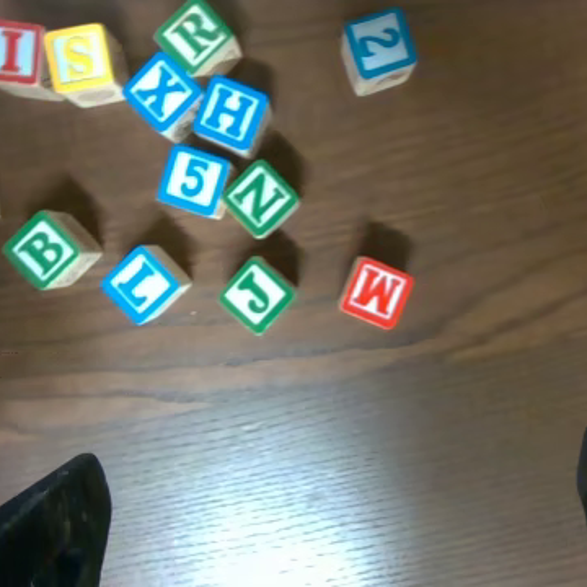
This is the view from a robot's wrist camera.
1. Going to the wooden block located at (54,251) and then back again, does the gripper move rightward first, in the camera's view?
no
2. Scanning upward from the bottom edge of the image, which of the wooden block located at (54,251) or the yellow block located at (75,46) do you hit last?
the yellow block
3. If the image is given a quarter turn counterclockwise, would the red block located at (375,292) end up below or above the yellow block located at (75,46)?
above
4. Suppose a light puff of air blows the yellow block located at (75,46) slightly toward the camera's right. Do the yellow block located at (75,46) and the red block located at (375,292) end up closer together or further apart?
closer together
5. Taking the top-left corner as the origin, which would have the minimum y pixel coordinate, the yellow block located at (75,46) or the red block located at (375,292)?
the yellow block
